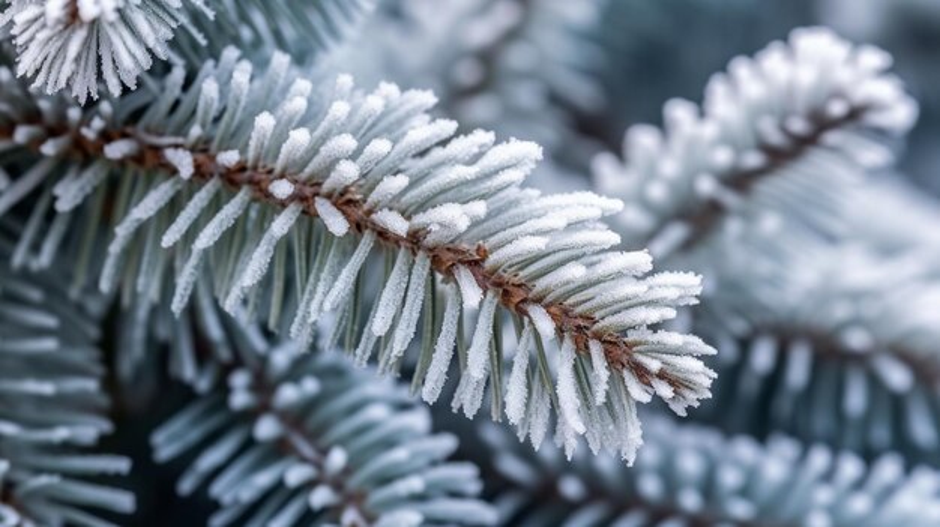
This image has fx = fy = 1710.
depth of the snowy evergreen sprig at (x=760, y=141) 35.8 centimeters.
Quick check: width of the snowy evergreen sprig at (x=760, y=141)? 3.8 centimeters.
